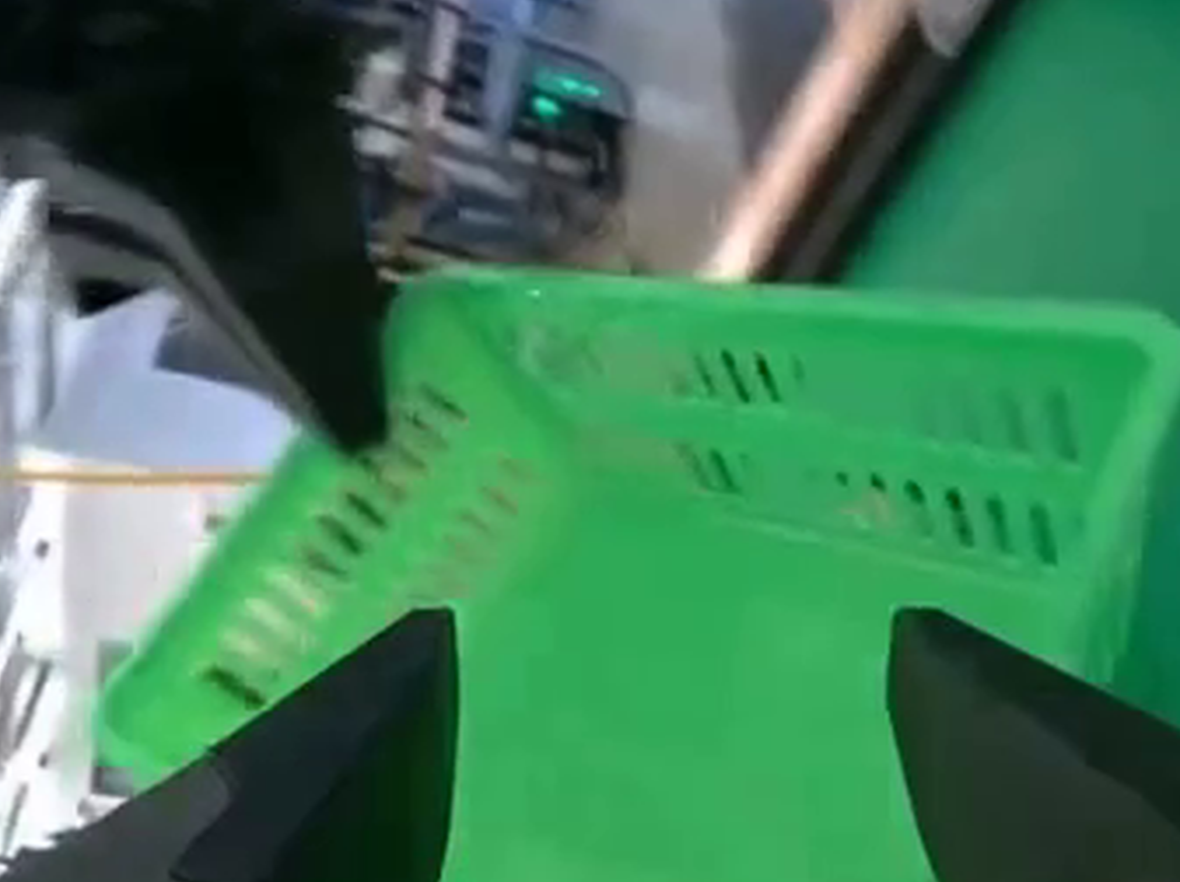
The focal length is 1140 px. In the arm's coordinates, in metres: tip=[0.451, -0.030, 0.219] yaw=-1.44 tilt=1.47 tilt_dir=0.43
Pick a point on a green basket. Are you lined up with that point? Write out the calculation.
Green basket: at (695, 474)
Spot straight below the gripper: right of the image
Offset right in the image ≈ -0.062 m
Offset up in the image ≈ 0.114 m
Image right, in the arm's axes = (cos(yaw), sin(yaw)) = (cos(-1.44), sin(-1.44)) = (0.130, -0.991)
Image up, in the arm's axes = (-sin(yaw), cos(yaw)) = (0.991, 0.130)
Move = offset right × image right + offset up × image up = -0.062 × (0.130, -0.991) + 0.114 × (0.991, 0.130) = (0.105, 0.076) m
Target = tip + move = (0.451, -0.030) + (0.105, 0.076) = (0.556, 0.046) m
Distance to move = √(0.105² + 0.076²) = 0.130 m
Lined up (within 0.02 m)? 0.130 ≥ 0.02, so no
